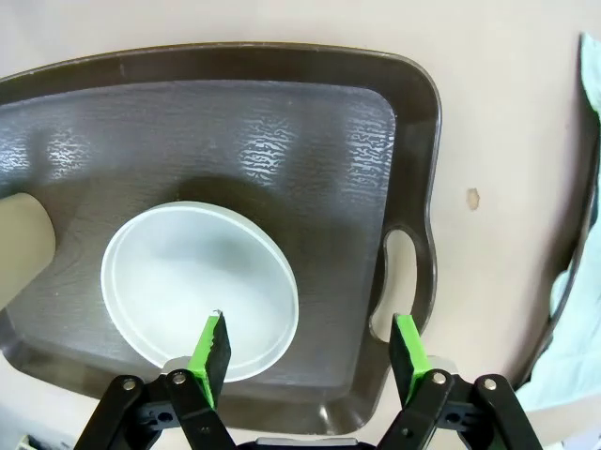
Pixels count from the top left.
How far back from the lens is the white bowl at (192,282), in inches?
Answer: I'd estimate 8.6 inches.
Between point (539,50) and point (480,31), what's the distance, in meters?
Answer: My estimate is 0.050 meters.
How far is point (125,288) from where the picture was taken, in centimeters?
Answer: Estimated at 18.7 centimeters.
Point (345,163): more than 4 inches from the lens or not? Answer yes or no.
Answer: yes
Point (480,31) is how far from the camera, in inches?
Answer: Somewhere near 6.6 inches.
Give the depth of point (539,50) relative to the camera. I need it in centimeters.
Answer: 16.8 centimeters from the camera.
